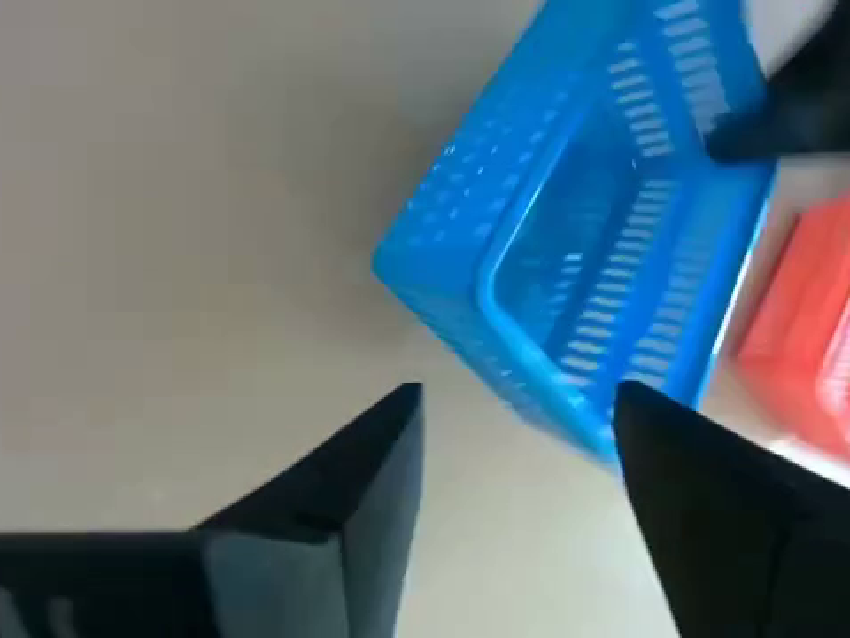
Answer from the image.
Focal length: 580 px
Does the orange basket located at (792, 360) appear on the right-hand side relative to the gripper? yes
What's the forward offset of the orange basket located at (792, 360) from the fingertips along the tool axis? 17.5 cm
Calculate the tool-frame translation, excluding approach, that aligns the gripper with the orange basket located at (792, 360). 14.6 cm to the right, then 6.7 cm down
